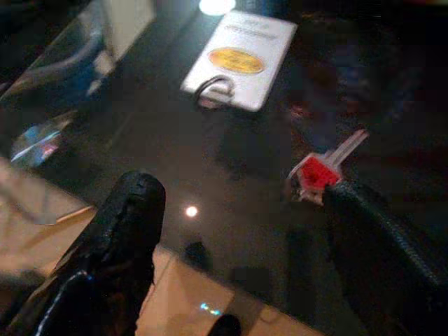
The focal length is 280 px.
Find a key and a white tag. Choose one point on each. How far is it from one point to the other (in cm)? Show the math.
Key: at (323, 168), depth ≈ 13.6 cm
White tag: at (239, 58), depth ≈ 17.5 cm
Difference across the image ≈ 7.8 cm
Depth difference = 17.5 - 13.6 = 3.9 cm
Distance = sqrt(difference across the image^2 + depth difference^2) = sqrt(7.8^2 + 3.9^2) = 8.7 cm
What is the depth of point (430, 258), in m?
0.060
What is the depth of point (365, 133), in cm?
15.6
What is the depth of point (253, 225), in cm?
14.2
